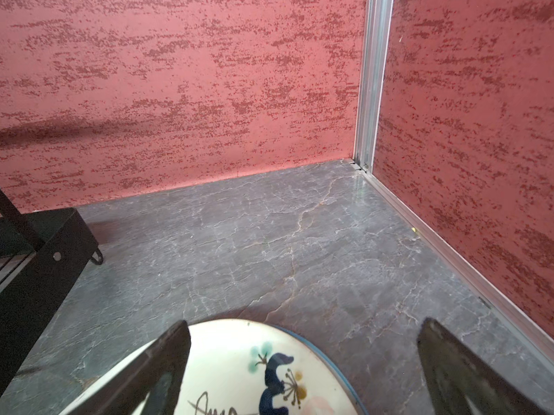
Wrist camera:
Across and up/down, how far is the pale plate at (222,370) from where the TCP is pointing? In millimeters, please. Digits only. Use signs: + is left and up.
(56, -96)
